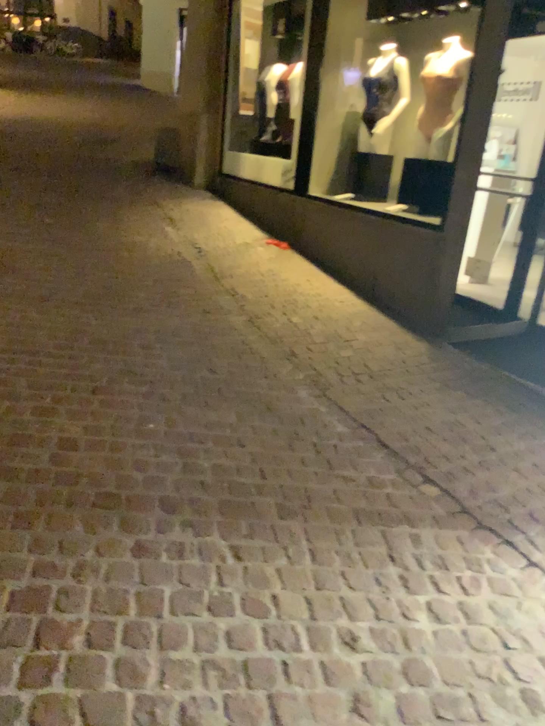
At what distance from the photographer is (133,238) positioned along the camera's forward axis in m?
4.95

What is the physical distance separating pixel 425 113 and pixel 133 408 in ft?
11.0

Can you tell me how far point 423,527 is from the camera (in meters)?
2.26

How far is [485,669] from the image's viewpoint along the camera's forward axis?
1.70 meters

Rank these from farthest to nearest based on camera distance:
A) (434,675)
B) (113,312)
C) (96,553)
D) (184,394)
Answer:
(113,312)
(184,394)
(96,553)
(434,675)

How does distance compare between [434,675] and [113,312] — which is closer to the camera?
[434,675]

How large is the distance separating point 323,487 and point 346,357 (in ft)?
4.37

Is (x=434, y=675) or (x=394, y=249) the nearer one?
(x=434, y=675)

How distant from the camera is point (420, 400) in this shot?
320cm

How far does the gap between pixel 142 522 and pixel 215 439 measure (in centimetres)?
62

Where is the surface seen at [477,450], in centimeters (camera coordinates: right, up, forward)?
(97, -45, 282)

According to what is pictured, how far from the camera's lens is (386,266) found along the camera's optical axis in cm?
451

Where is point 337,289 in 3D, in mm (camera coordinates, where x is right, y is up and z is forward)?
(523, 520, 4703)

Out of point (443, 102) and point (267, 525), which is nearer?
point (267, 525)

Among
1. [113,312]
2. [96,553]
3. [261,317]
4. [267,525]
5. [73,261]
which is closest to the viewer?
[96,553]

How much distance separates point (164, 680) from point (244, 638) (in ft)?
0.84

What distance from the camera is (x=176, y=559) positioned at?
184 cm

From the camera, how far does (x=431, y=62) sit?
14.3ft

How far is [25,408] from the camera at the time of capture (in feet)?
7.97

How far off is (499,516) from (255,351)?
1.60m

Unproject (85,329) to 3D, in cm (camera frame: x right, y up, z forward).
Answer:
(-102, 14, 326)

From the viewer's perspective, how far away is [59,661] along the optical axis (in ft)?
4.74

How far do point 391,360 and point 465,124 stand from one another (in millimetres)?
1534
